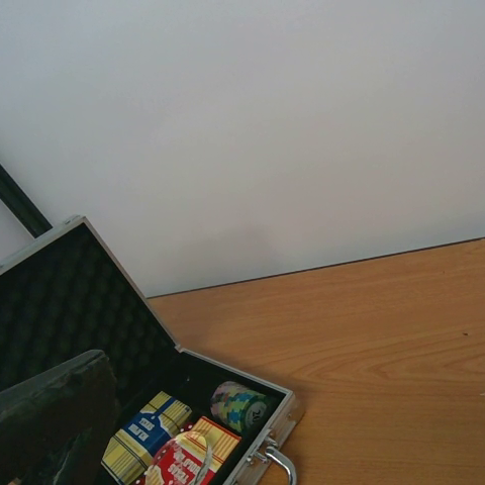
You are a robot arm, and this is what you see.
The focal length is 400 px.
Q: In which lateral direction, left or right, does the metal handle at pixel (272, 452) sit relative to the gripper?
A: left
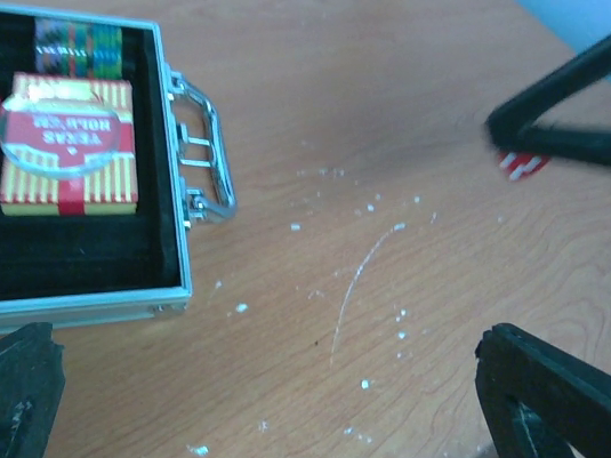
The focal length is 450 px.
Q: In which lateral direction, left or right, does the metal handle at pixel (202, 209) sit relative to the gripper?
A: left
